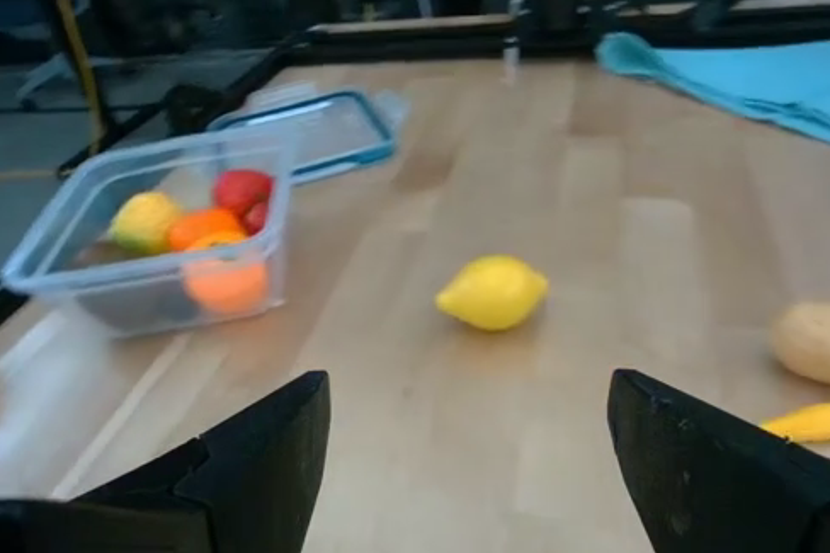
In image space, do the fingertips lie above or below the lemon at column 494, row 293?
below

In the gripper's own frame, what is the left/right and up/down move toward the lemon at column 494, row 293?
right by 3.6 cm / down by 4.2 cm

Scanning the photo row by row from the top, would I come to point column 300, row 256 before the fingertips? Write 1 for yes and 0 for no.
1

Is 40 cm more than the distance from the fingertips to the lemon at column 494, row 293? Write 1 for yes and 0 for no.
1

